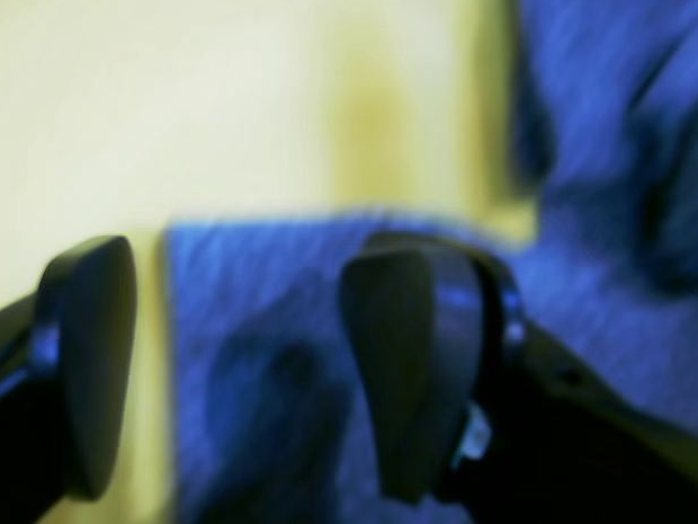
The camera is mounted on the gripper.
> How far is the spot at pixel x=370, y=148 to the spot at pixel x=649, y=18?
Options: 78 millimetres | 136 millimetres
78 millimetres
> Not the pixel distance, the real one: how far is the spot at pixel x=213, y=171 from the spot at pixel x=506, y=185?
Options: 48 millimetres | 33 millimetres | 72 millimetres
72 millimetres
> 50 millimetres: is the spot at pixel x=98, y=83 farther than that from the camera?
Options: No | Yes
Yes
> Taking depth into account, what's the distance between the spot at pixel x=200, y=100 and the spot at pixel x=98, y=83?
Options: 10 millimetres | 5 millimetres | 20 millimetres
20 millimetres
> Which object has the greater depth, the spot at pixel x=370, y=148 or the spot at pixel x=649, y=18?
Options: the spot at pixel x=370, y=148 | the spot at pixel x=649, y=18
the spot at pixel x=649, y=18
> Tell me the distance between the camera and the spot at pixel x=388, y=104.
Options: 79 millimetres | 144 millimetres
144 millimetres
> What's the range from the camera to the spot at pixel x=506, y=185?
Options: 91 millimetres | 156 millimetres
156 millimetres
